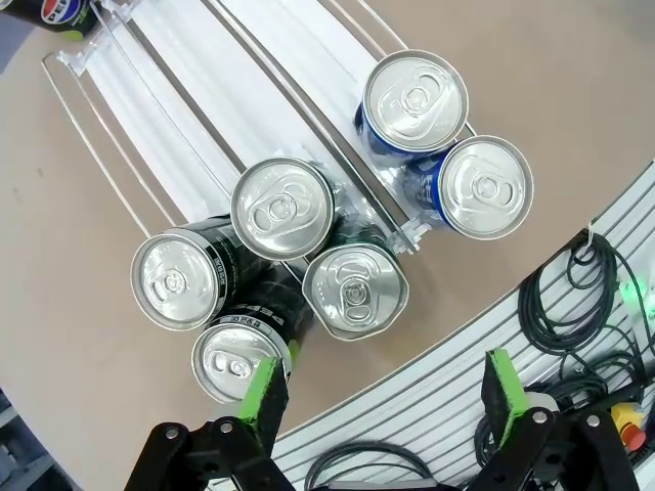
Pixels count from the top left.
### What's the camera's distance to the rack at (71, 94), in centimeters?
About 31.6cm.

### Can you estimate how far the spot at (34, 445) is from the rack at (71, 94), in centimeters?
Estimated: 248.0cm.

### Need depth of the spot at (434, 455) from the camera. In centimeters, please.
Roughly 52.2cm from the viewpoint.

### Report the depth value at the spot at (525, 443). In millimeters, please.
It's 77mm away.

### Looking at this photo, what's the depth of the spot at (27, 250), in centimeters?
I'd estimate 35.5cm.

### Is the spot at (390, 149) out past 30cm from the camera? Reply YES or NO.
NO

